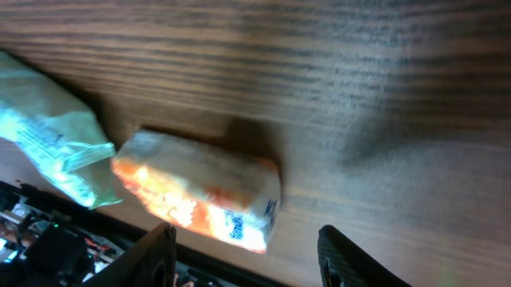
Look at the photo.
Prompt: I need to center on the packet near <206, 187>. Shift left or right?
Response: Left.

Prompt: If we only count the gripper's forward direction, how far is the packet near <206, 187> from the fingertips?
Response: 0.014 metres.

